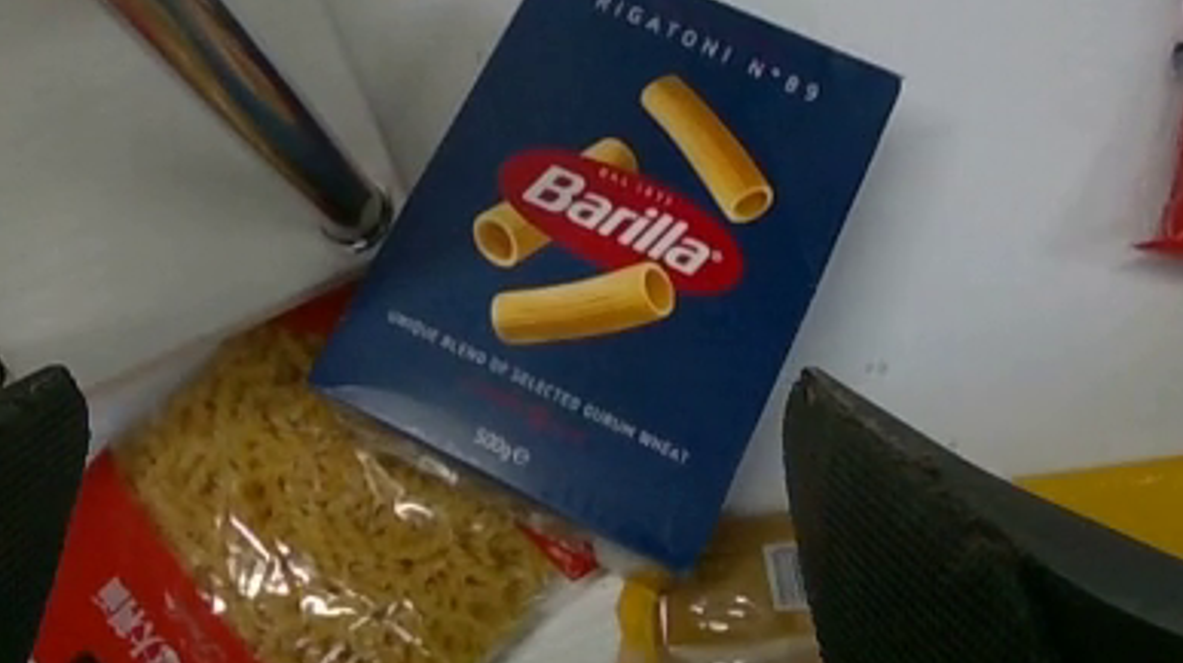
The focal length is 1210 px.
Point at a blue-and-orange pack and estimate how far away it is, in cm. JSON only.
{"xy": [585, 294], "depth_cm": 39.9}
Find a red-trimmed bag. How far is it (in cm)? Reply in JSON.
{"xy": [273, 594], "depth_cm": 44.3}
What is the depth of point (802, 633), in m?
0.425
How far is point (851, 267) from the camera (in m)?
0.483
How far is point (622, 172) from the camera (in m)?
0.415
